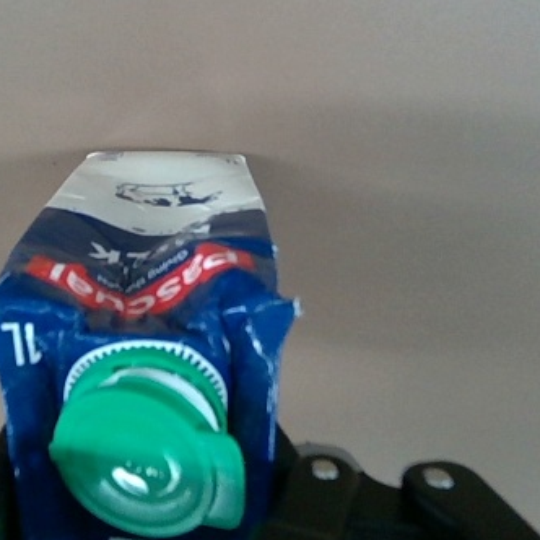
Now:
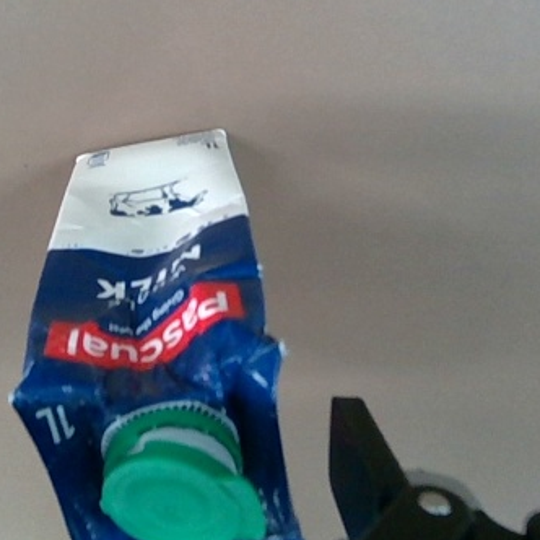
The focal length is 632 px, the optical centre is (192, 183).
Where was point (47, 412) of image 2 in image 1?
moved
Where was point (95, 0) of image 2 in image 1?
[131, 0]
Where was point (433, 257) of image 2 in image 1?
[455, 266]
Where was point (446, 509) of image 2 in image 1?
on the gripper
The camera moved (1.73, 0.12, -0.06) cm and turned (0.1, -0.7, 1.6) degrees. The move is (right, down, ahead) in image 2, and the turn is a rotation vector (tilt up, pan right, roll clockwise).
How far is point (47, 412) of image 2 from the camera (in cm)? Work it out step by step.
Match in image 1: it moved, so can't triangulate
Depth ≈ 13.4 cm
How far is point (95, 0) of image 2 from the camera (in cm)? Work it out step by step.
Match in image 1: (131, 0)
Lens distortion: small
Corrected for the turn = (131, 0) rotated by (-0.1, 0.7, -1.6) degrees = (134, 3)
Parallax in x = 134 − 95 = 39 px
Pixels from centre = 134 − 192 = -58 px
Depth = (focal length × move right − pixels from centre × move ahead) / parallax = (632 × 1.73 − (-58) × (-0.06)) / 39 = (1093.36 − 3.48) / 39 = 1089.88 / 39 = 27.9 cm
